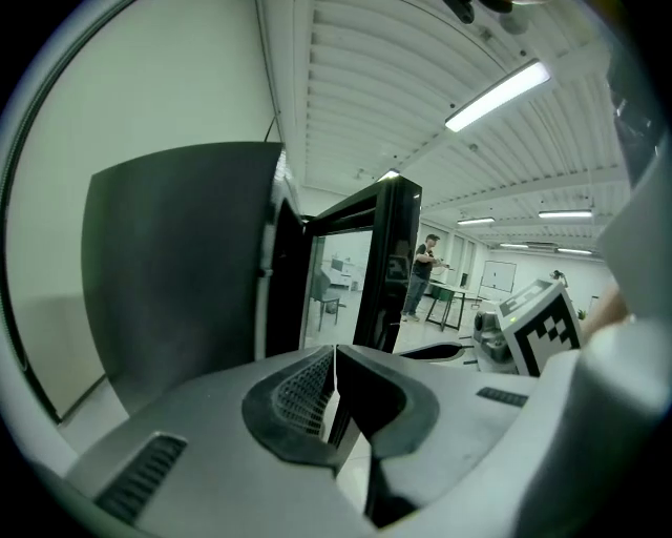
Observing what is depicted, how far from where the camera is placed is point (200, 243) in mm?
110

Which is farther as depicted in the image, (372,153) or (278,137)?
(372,153)

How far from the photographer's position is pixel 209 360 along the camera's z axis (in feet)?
0.40

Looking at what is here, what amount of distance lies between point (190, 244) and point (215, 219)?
0.111ft

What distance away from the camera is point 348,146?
2.38 m

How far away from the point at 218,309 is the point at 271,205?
0.10 m

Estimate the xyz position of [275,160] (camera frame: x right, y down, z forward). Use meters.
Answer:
(-0.048, -0.089, 0.108)

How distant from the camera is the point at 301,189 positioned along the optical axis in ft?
13.17

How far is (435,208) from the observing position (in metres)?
3.96

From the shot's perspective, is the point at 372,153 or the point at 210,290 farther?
the point at 372,153

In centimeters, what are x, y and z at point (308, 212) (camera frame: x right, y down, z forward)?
(-71.6, -153.7, 406.5)

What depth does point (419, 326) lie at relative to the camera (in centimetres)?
251.1

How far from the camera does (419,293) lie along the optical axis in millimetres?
2681

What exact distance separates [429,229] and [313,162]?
380.3cm

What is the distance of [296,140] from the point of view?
6.750ft

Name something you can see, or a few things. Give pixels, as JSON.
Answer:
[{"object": "door", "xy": [389, 263]}]

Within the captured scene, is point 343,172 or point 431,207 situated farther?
point 431,207

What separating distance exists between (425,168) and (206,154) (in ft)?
11.68
